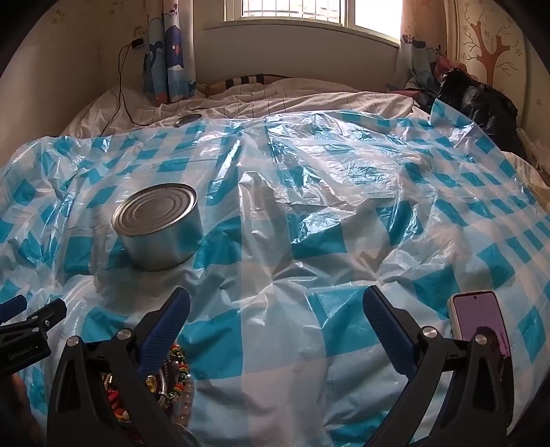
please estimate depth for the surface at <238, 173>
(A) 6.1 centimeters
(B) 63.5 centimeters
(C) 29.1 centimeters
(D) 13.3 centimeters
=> (C) 29.1 centimeters
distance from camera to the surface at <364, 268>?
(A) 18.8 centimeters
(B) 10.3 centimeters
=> (A) 18.8 centimeters
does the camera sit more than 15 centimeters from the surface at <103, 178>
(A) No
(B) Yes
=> (B) Yes
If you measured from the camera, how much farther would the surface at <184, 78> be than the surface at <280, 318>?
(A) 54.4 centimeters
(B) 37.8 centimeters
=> (A) 54.4 centimeters
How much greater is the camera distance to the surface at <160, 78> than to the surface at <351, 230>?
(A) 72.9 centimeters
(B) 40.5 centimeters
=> (B) 40.5 centimeters
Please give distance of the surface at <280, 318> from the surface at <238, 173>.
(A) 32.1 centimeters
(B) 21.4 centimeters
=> (B) 21.4 centimeters
